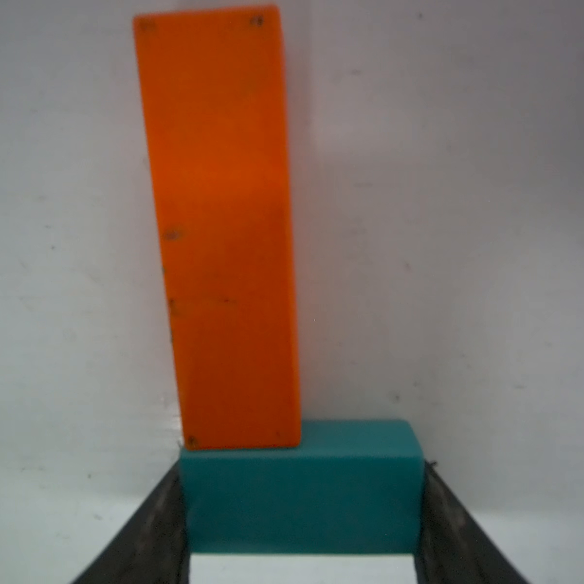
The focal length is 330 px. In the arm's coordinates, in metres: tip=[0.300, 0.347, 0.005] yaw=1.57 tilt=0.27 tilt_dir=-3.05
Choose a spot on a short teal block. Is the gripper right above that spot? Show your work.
Short teal block: at (301, 500)
Going straight down, the gripper lands at: (295, 478)
Gap right in the image: about 0.002 m
Gap up in the image: about 0.007 m (as if seen from straight overhead; perspective puts the point's pixel below the landing spot)
Image right, in the arm's axes = (cos(yaw), sin(yaw)) = (cos(1.57), sin(1.57)) = (0.001, 1.000)
Image up, in the arm's axes = (-sin(yaw), cos(yaw)) = (-1.000, 0.001)
Move = gap right * image right + gap up * image up = 0.002 * (0.001, 1.000) + 0.007 * (-1.000, 0.001) = (-0.007, 0.002) m
Goal = tip + move = (0.300, 0.347) + (-0.007, 0.002) = (0.293, 0.349) m
Length of the move = sqrt((-0.007)^2 + 0.002^2) = 0.007 m
Lined up (within 0.02 m)? 0.007 < 0.02, so yes
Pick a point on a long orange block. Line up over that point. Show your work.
Long orange block: at (223, 227)
Going straight down, the gripper lands at: (295, 478)
Gap right in the image: about -0.014 m
Gap up in the image: about 0.067 m
Image right, in the arm's axes = (cos(yaw), sin(yaw)) = (cos(1.57), sin(1.57)) = (0.001, 1.000)
Image up, in the arm's axes = (-sin(yaw), cos(yaw)) = (-1.000, 0.001)
Move = gap right * image right + gap up * image up = -0.014 * (0.001, 1.000) + 0.067 * (-1.000, 0.001) = (-0.067, -0.014) m
Goal = tip + move = (0.300, 0.347) + (-0.067, -0.014) = (0.233, 0.333) m
Length of the move = sqrt((-0.067)^2 + (-0.014)^2) = 0.068 m
Already lined up (within 0.02 m)? 0.068 >= 0.02, so no
